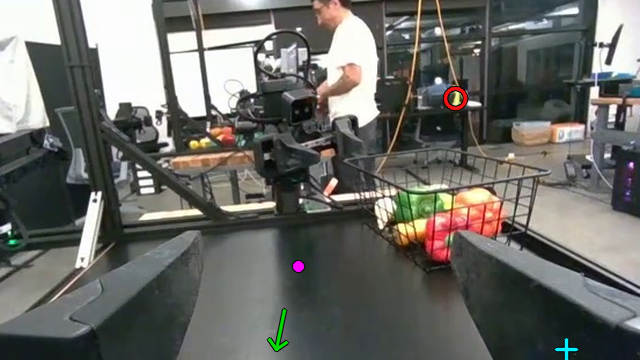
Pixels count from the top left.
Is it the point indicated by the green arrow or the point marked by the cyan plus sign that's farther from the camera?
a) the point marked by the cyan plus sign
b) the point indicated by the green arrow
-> b
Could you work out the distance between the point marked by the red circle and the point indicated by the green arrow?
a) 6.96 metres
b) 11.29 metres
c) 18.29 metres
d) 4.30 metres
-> d
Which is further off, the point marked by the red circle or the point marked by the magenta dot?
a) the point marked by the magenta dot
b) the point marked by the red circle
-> b
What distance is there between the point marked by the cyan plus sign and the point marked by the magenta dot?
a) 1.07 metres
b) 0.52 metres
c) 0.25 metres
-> b
